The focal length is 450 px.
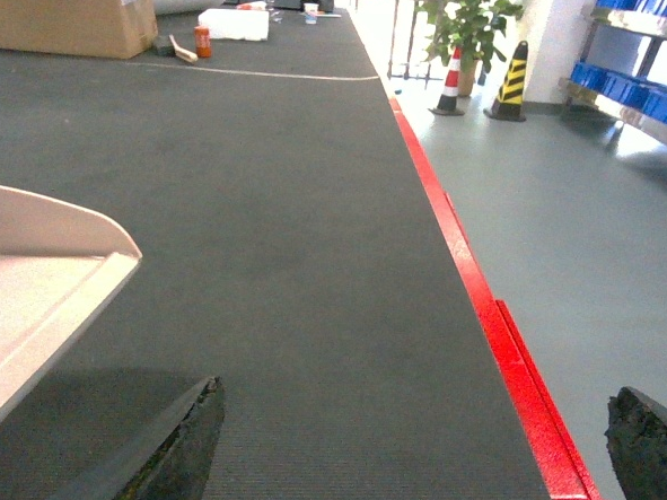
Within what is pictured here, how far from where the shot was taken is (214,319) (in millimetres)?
428

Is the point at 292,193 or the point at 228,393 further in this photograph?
the point at 292,193

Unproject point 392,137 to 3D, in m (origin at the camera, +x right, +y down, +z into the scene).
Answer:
(0.118, -0.227, 0.916)

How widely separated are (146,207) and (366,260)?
31.1 cm

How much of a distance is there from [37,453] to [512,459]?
0.333m

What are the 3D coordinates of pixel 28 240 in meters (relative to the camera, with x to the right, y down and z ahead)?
(-0.210, -0.006, 0.316)

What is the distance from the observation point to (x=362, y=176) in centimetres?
75.4

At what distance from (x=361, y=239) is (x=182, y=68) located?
953 mm

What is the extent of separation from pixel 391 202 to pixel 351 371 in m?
0.355

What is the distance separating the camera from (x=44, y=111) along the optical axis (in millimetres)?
918

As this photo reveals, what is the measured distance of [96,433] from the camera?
0.320 m

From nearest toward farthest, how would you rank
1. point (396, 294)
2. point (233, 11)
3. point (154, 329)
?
point (154, 329) → point (396, 294) → point (233, 11)

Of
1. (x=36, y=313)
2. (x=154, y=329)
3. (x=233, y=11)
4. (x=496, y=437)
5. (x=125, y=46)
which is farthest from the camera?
(x=233, y=11)

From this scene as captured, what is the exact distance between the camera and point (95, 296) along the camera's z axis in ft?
0.924

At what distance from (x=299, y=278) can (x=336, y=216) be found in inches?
6.44

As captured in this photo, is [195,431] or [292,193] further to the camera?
[292,193]

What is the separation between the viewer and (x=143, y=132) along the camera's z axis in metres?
0.851

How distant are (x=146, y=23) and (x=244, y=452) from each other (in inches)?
57.84

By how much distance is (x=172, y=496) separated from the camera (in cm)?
7.6

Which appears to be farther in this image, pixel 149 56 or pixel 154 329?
pixel 149 56

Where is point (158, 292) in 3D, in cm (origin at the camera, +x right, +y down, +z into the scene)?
(-17.7, 4.4, 46.0)

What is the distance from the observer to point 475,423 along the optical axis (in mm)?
344

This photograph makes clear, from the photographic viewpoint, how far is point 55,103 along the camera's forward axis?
3.157 ft
